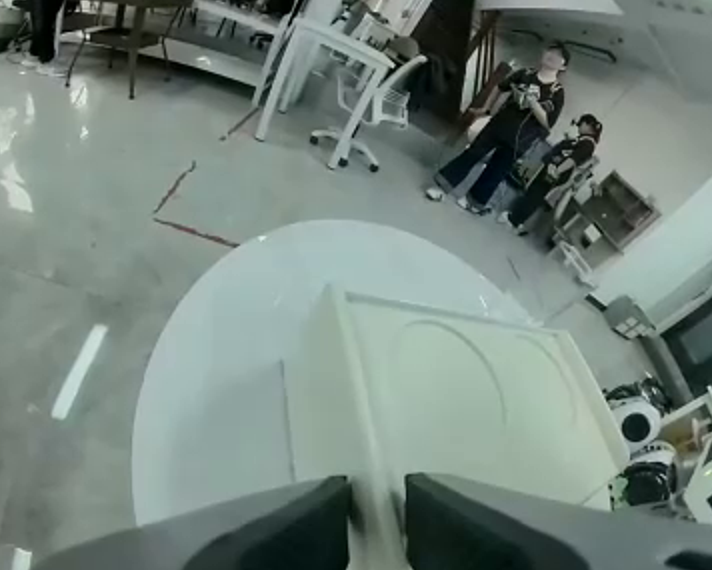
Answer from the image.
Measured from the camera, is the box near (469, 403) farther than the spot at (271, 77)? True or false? False.
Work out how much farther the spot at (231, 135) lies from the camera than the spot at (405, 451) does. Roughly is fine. About 1.6 m.
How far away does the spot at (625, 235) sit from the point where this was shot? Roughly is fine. About 2.8 m.
